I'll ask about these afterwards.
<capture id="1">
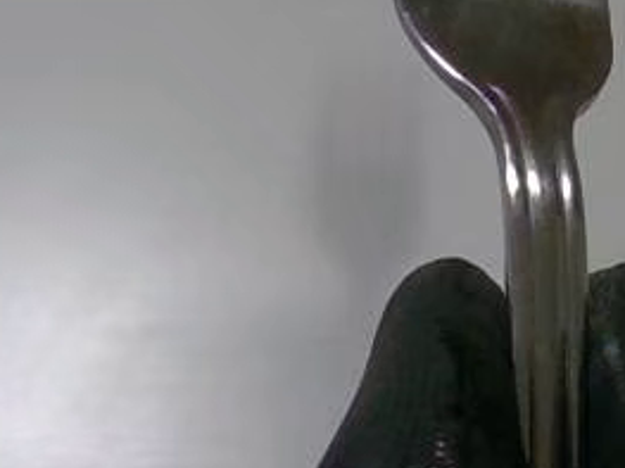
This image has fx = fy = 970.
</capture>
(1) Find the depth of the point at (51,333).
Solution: 19.6 cm
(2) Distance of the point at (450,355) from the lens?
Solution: 7.6 cm
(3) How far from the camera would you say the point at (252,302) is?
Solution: 20.1 cm
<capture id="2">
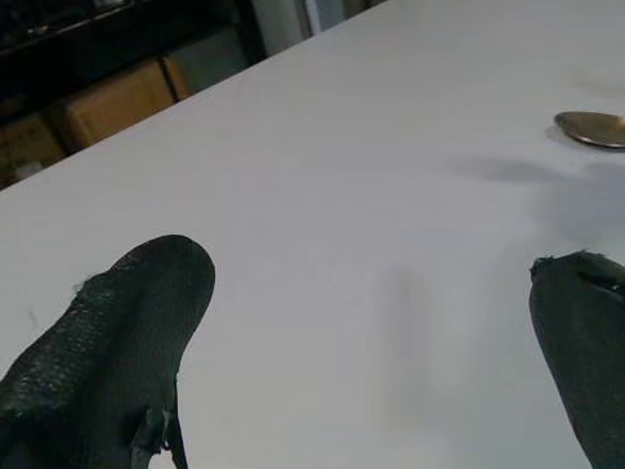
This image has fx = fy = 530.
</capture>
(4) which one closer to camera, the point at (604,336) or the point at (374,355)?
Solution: the point at (604,336)
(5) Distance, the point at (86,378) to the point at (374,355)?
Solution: 20.1 cm
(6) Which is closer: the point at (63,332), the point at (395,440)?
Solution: the point at (63,332)
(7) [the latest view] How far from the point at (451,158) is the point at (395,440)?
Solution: 22.7 cm
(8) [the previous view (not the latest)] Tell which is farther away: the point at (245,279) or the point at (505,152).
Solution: the point at (245,279)
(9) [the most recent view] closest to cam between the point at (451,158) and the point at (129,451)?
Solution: the point at (129,451)
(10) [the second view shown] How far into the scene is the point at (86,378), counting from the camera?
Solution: 6.3 cm
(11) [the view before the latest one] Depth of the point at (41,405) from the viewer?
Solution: 18.6 cm
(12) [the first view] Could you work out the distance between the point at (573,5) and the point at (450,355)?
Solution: 5.3 cm
